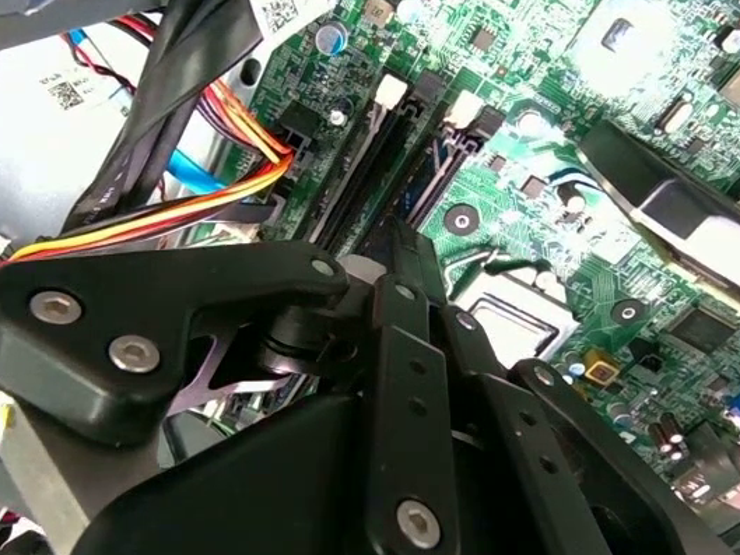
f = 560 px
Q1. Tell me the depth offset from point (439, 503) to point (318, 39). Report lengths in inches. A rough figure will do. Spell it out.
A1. four inches

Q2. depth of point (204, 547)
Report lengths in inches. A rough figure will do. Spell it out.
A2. two inches

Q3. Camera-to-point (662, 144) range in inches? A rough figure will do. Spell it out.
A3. seven inches

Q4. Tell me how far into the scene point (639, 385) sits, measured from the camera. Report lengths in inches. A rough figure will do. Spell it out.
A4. nine inches

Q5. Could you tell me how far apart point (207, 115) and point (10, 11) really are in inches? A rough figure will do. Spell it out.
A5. three inches

